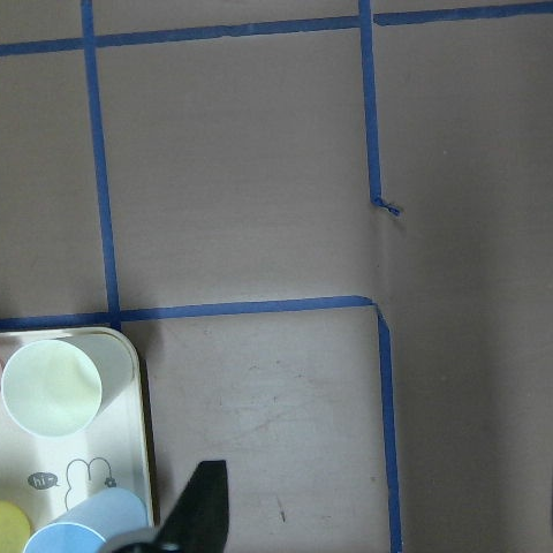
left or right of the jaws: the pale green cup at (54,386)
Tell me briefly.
Left, as far as I can tell.

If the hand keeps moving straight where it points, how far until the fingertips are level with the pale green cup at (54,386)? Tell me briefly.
303 mm forward.

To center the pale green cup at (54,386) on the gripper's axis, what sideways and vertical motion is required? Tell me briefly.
Shift 280 mm left and 73 mm down.

